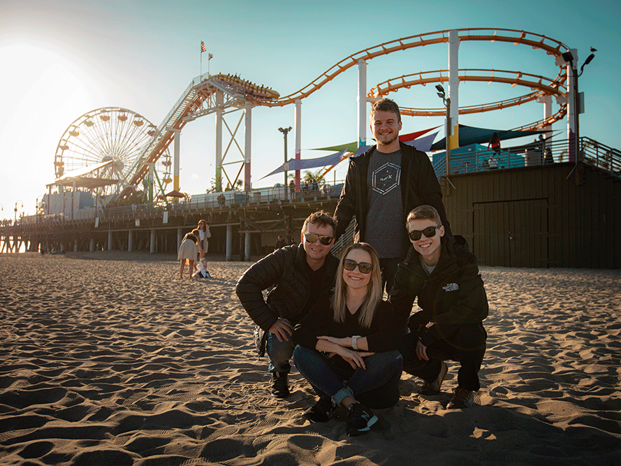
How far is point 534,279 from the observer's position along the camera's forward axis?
1041cm

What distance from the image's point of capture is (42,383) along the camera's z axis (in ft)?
9.62

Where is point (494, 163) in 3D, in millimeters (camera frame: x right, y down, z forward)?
(7276, -2734, 15534)

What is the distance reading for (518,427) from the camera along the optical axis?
226 cm

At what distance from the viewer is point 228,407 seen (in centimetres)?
260

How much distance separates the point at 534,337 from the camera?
4348mm

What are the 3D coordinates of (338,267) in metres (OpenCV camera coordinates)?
(0.20, 0.24, 2.80)

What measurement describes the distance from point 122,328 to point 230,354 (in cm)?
182

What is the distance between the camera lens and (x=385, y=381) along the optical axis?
2468mm

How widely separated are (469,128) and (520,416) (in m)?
19.4

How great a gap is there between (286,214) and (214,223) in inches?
284

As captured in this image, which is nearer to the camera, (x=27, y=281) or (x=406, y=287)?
(x=406, y=287)

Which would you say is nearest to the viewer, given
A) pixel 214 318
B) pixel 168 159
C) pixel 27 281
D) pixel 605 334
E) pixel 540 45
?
pixel 605 334

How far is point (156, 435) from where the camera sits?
7.20 ft

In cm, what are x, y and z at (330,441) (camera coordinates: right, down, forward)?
(11, 112, 213)

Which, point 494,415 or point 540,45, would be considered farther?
point 540,45

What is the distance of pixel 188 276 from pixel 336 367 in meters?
10.6

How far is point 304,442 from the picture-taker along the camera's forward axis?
6.93 ft

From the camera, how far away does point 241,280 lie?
2703mm

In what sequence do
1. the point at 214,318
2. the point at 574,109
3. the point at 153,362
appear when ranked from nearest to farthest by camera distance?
1. the point at 153,362
2. the point at 214,318
3. the point at 574,109

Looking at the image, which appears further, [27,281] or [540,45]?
[540,45]

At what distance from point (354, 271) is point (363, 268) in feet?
0.20

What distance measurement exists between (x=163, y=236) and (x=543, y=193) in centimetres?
3075
